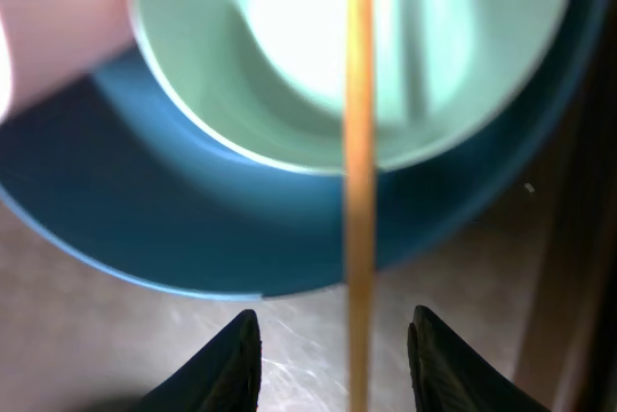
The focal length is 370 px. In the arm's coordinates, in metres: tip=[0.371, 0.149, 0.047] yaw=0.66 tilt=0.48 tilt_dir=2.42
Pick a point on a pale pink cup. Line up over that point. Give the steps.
Pale pink cup: pixel (38, 40)
Where the gripper would land: (341, 296)
Gap right in the image ≈ -0.065 m
Gap up in the image ≈ 0.072 m
Image right, in the arm's axes = (cos(yaw), sin(yaw)) = (cos(0.66), sin(0.66)) = (0.790, 0.613)
Image up, in the arm's axes = (-sin(yaw), cos(yaw)) = (-0.613, 0.790)
Move = gap right · image right + gap up · image up = -0.065 · (0.790, 0.613) + 0.072 · (-0.613, 0.790) = (-0.095, 0.017) m
Target = tip + move = (0.371, 0.149) + (-0.095, 0.017) = (0.276, 0.166) m
Distance to move = √((-0.095)² + 0.017²) = 0.097 m
Lined up before moving (within 0.02 m)? 0.097 ≥ 0.02, so no
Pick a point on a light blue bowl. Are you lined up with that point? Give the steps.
Light blue bowl: pixel (213, 227)
Where the gripper would land: (341, 296)
Gap right in the image ≈ -0.045 m
Gap up in the image ≈ 0.029 m
Image right, in the arm's axes = (cos(yaw), sin(yaw)) = (cos(0.66), sin(0.66)) = (0.790, 0.613)
Image up, in the arm's axes = (-sin(yaw), cos(yaw)) = (-0.613, 0.790)
Move = gap right · image right + gap up · image up = -0.045 · (0.790, 0.613) + 0.029 · (-0.613, 0.790) = (-0.053, -0.005) m
Target = tip + move = (0.371, 0.149) + (-0.053, -0.005) = (0.318, 0.144) m
Distance to move = √((-0.053)² + (-0.005)²) = 0.053 m
Lined up (within 0.02 m)? 0.053 ≥ 0.02, so no
